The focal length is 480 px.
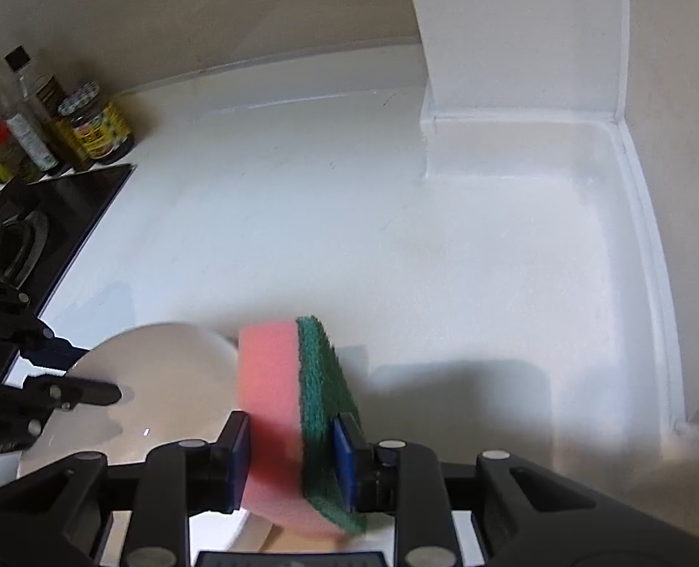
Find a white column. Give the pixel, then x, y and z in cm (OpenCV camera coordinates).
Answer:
[516,23], at (11.4, -17.1, 26.8)

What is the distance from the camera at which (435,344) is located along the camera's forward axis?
289 mm

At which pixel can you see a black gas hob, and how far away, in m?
(35, 214), 0.509 m

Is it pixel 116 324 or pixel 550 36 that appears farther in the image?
pixel 116 324

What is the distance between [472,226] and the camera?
0.340 m

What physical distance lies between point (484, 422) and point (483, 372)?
0.031 meters

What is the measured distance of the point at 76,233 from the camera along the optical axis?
46.3 cm

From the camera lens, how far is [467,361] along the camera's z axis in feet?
0.907

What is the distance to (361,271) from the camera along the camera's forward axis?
33.8 cm

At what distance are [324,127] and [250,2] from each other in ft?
0.525

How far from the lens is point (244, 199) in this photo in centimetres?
42.5

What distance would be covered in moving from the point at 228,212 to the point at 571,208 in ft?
0.950

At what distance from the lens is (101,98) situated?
0.507 metres

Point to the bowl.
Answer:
[170,381]

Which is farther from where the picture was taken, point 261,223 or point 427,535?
point 261,223

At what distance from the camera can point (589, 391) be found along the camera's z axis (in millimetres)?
244

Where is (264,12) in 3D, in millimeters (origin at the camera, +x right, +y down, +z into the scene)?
(-82, -286, 439)

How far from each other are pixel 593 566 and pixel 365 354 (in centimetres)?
24.7

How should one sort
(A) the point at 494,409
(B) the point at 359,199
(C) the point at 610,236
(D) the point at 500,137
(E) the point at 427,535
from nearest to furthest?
(E) the point at 427,535 < (A) the point at 494,409 < (C) the point at 610,236 < (D) the point at 500,137 < (B) the point at 359,199

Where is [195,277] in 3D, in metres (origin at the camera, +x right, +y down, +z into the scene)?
(-0.125, -0.006, 0.376)

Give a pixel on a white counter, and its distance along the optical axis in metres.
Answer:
(433, 252), 0.333 metres
